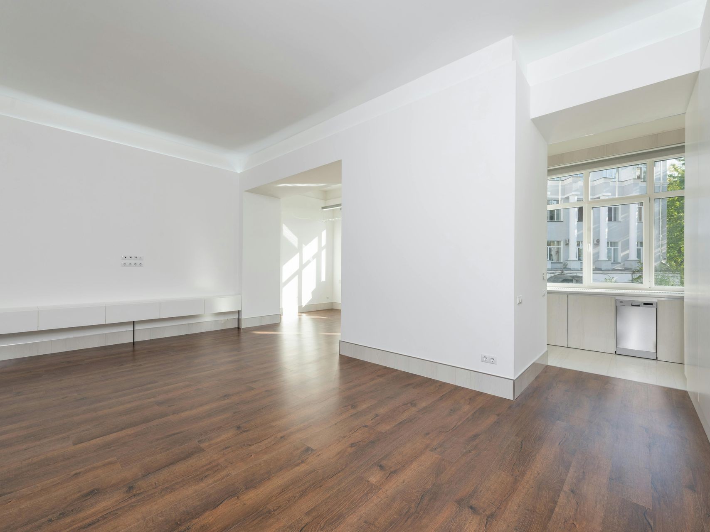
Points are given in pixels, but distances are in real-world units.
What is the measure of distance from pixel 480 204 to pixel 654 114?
1.90m

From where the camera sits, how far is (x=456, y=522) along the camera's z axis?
4.97 feet

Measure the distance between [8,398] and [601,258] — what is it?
23.8ft

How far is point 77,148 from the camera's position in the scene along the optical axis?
4937mm

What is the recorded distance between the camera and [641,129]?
441 centimetres

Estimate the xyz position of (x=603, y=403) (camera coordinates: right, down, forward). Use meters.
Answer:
(2.10, 1.16, 2.82)

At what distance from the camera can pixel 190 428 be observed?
2449 mm

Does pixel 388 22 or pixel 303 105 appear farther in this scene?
pixel 303 105

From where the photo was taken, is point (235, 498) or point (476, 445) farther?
point (476, 445)

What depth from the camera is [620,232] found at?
4998mm

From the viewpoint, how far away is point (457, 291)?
3289 millimetres

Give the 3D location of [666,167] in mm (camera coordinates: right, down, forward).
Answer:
(4396, -1383, 4663)

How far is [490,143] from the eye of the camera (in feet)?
10.0

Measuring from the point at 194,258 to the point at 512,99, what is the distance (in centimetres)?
544

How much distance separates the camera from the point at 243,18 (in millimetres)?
2972

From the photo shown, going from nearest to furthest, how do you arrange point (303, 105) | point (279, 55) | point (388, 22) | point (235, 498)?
point (235, 498) → point (388, 22) → point (279, 55) → point (303, 105)

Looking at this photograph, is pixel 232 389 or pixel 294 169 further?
pixel 294 169

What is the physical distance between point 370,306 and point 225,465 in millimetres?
2406

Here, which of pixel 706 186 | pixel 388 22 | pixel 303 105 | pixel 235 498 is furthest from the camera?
pixel 303 105

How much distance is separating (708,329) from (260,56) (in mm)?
4316

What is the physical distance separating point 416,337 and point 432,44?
2890 mm

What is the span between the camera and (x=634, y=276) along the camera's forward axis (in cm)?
488

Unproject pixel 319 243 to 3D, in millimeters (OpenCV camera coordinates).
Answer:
(-957, -603, 9303)
